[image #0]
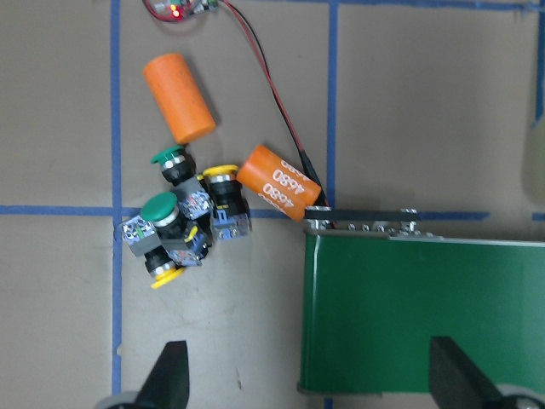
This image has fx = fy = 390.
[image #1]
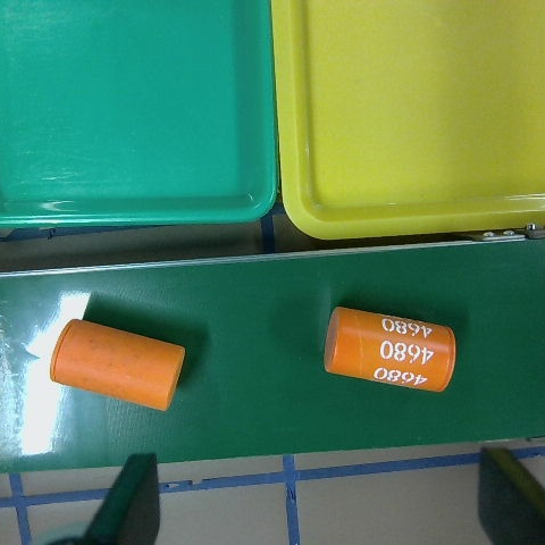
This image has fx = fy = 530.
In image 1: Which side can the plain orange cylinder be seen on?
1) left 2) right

1) left

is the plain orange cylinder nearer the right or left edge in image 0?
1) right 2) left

2) left

